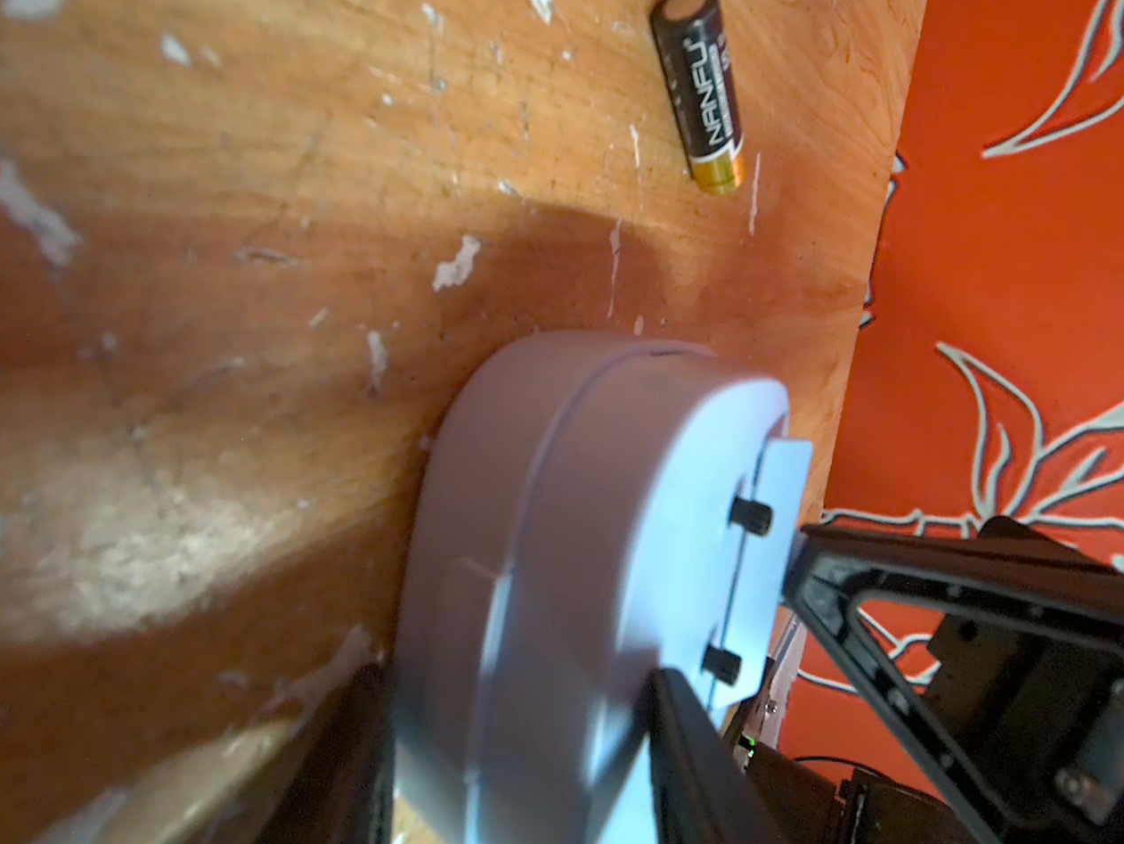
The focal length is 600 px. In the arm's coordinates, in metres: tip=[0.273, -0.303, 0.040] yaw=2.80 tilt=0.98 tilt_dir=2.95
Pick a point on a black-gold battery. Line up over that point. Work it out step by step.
Black-gold battery: pixel (688, 33)
Spot straight below the gripper: (536, 698)
Offset right in the picture ≈ 0.073 m
Offset up in the picture ≈ 0.098 m
Picture right, in the arm's axes = (cos(yaw), sin(yaw)) = (cos(2.80), sin(2.80)) = (-0.942, 0.335)
Picture up, in the arm's axes = (-sin(yaw), cos(yaw)) = (-0.335, -0.942)
Move = offset right × picture right + offset up × picture up = 0.073 × (-0.942, 0.335) + 0.098 × (-0.335, -0.942) = (-0.102, -0.068) m
Target = tip + move = (0.273, -0.303) + (-0.102, -0.068) = (0.171, -0.371) m
Length of the move = √((-0.102)² + (-0.068)²) = 0.123 m
Lined up already (within 0.02 m)? 0.123 ≥ 0.02, so no
